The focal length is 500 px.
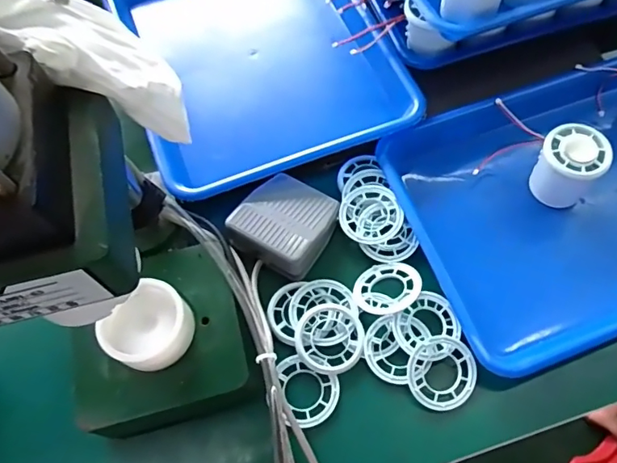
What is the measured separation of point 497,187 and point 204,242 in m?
0.282

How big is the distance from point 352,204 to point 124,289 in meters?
0.278

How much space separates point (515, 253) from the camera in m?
0.455

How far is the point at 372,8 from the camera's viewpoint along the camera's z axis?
21.46 inches

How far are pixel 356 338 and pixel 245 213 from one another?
0.146 m

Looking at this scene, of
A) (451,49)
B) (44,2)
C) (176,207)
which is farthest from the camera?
(451,49)

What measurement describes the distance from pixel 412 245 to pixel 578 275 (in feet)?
0.503

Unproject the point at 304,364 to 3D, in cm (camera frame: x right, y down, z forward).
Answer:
(-0.3, 10.8, 40.6)

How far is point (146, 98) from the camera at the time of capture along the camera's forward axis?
25.2 centimetres

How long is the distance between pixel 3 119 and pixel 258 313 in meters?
0.245

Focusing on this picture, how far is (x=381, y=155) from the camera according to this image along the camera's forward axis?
1.573ft

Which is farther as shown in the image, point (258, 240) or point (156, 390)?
point (258, 240)

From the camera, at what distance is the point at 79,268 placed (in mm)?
194

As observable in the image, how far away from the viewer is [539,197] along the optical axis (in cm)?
47.2

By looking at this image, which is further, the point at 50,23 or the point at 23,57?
the point at 50,23

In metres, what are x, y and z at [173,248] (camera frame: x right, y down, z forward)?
(-0.112, 0.015, 0.433)

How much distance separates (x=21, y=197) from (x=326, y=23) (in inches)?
19.57

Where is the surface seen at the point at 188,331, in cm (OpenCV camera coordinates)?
(-8.7, 7.4, 37.1)

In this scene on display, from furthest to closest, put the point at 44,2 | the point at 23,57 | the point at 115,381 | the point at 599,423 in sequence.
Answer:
the point at 599,423, the point at 115,381, the point at 44,2, the point at 23,57

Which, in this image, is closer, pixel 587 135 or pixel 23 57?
pixel 23 57

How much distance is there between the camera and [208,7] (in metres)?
0.625

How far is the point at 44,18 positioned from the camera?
249 millimetres

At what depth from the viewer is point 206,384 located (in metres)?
0.371
